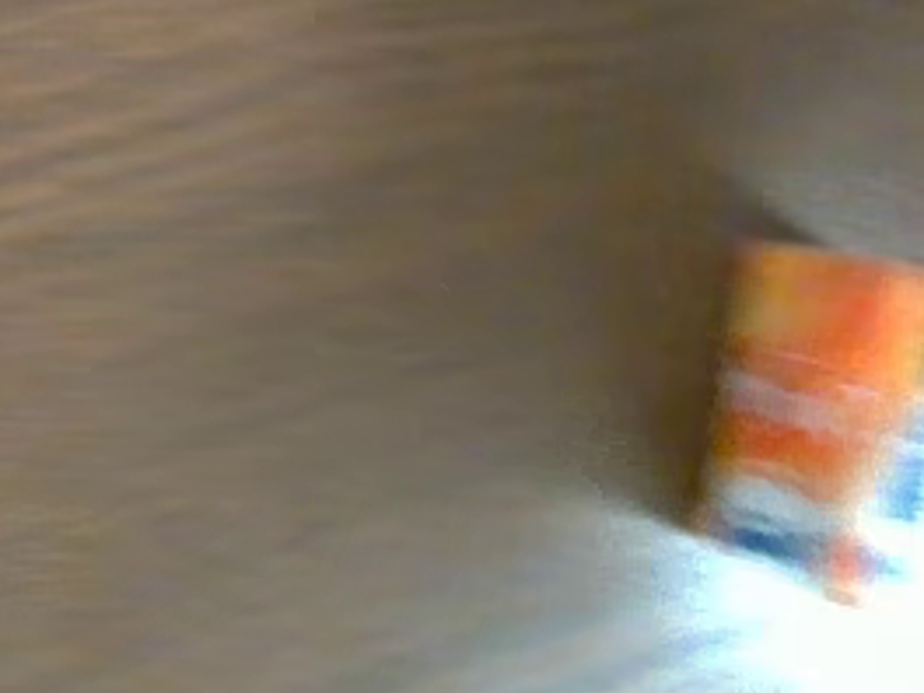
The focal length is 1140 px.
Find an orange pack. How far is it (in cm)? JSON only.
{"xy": [862, 334], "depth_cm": 24.0}
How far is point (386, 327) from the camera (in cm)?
25.4
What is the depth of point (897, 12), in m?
0.265
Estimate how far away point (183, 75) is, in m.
0.229
